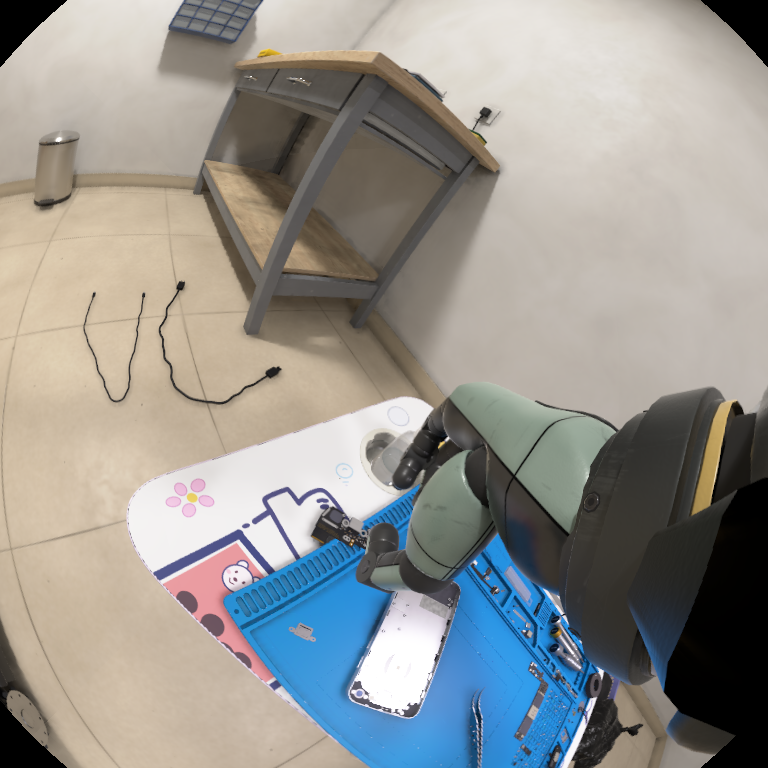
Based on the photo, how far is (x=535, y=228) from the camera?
81.4 centimetres

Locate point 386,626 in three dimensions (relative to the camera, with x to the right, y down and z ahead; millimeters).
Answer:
(2, 197, 189)

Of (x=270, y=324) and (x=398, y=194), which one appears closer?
(x=270, y=324)

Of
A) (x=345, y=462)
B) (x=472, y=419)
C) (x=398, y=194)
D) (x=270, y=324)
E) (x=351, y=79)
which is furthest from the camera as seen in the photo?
(x=398, y=194)

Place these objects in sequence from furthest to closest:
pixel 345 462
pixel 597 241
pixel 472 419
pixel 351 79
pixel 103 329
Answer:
pixel 597 241
pixel 103 329
pixel 351 79
pixel 345 462
pixel 472 419

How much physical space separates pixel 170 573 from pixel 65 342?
868mm

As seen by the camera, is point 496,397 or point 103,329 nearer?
point 496,397

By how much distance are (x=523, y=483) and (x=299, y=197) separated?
802 millimetres

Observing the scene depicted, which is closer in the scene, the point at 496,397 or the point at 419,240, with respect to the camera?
the point at 496,397

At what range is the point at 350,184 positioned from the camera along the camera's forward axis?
1302 millimetres

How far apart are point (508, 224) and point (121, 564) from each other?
4.596ft

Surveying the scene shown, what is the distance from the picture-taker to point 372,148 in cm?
116.9

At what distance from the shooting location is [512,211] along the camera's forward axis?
0.850m

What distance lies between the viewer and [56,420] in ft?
1.294

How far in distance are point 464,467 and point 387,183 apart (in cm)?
142.6

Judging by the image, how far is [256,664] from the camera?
12.6 centimetres

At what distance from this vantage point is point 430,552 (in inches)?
3.40

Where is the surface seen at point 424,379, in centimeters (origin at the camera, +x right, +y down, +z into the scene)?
(16.4, -1.8, 120.6)

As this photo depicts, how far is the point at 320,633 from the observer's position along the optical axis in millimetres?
163

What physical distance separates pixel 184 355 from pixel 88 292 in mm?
477

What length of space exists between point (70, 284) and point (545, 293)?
161.7 centimetres

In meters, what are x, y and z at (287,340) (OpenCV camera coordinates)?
(-0.342, -0.154, 1.019)

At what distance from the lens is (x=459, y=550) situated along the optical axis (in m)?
0.082
